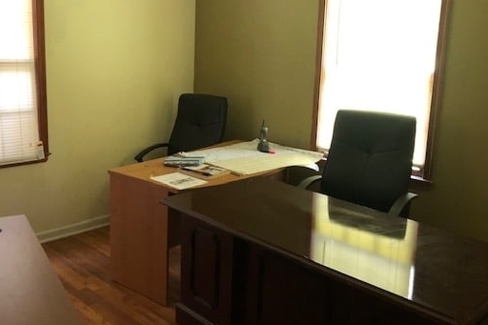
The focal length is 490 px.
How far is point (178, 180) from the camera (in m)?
2.830
